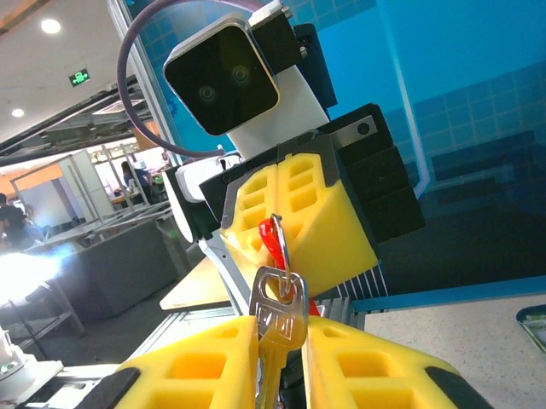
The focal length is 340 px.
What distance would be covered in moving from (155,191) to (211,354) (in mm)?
5153

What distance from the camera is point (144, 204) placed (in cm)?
463.6

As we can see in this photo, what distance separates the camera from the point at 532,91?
582 millimetres

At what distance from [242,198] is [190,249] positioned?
3689 millimetres

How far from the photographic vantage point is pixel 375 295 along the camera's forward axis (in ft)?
2.633

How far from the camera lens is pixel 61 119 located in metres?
4.040

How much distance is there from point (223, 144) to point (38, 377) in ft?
2.564

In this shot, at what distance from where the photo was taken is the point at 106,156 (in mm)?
4710

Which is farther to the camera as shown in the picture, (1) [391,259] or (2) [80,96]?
(2) [80,96]

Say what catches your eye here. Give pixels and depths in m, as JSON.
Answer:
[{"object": "keys", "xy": [277, 314], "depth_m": 0.093}]

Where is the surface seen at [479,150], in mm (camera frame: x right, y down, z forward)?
(393, -111, 636)

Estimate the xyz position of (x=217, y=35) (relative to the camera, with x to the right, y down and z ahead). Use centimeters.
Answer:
(-2.4, -7.2, 13.8)

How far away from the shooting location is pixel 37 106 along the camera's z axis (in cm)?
390.5

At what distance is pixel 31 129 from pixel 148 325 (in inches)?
119.39

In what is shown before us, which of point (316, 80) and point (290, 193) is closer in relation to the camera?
point (290, 193)

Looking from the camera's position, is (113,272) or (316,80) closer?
(316,80)

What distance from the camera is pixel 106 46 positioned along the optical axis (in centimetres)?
346.6

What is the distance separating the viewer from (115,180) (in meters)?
4.803
